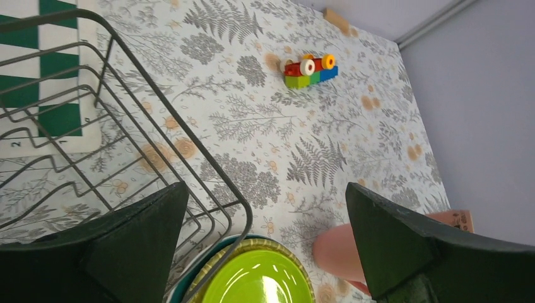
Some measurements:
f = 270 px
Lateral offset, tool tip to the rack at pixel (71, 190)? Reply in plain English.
The left-right offset of the rack at pixel (71, 190) with respect to the end effector is 206 millimeters to the left.
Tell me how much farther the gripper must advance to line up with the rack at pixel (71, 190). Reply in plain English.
Ignoring sideways offset, the rack at pixel (71, 190) is ahead of the fingertips along the gripper's axis by 70 millimeters.
